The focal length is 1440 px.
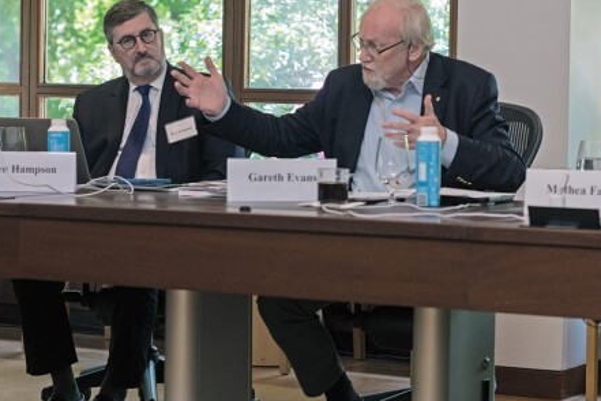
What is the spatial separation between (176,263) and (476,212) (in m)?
0.65

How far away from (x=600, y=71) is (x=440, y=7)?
1006 mm

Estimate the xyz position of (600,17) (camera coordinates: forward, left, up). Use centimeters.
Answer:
(508, -107, 66)

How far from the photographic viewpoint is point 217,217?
2.99 m

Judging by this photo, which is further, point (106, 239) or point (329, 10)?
point (329, 10)

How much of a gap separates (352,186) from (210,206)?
774 mm

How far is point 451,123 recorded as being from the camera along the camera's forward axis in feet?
12.3

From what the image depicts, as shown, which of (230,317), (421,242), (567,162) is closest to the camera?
(421,242)

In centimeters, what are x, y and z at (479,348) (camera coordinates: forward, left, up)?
(326, -40, -33)

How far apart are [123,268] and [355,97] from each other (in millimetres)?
1013

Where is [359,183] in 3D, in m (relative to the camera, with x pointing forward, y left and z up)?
(3.87, -0.16, 0.05)

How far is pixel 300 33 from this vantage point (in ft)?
20.3

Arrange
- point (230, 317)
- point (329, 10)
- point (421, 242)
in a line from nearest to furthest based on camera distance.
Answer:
point (421, 242) → point (230, 317) → point (329, 10)

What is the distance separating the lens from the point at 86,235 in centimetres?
318

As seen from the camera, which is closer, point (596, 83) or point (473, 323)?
point (473, 323)

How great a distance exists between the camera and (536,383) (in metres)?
4.91

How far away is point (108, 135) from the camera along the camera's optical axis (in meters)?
4.37

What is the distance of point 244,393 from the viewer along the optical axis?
355 cm

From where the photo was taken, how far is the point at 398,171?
3488mm

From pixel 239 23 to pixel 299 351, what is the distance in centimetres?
271

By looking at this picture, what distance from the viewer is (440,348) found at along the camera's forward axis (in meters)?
3.16

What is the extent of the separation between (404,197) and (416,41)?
56 centimetres

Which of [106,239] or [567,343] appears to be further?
[567,343]
